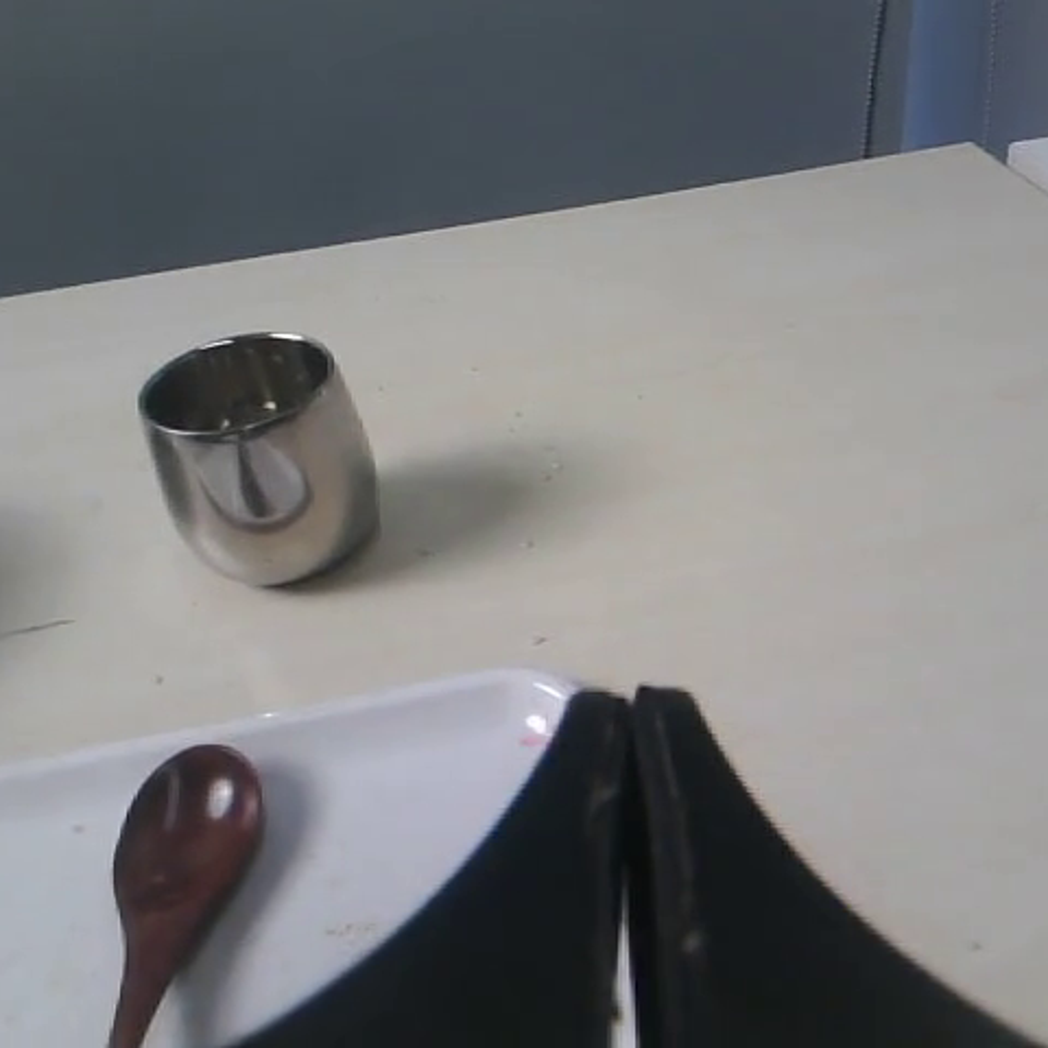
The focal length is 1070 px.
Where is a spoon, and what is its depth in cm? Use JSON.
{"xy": [177, 854], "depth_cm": 29.4}
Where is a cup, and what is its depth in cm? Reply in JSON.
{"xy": [263, 455], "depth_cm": 35.9}
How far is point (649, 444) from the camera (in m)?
0.44
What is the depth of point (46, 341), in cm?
57.3
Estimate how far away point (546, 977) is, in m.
0.07
